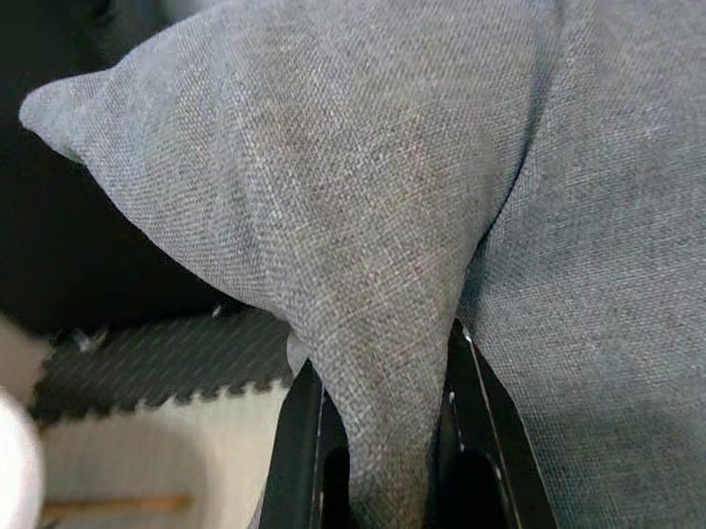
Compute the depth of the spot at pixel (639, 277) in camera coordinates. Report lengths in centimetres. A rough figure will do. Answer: 10
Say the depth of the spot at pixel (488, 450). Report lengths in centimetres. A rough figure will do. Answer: 6
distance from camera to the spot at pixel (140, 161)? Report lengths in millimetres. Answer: 99
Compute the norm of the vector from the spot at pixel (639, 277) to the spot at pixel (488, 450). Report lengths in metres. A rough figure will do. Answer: 0.06
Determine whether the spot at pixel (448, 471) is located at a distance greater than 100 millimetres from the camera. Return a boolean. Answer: false
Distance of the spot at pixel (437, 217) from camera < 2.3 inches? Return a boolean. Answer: false
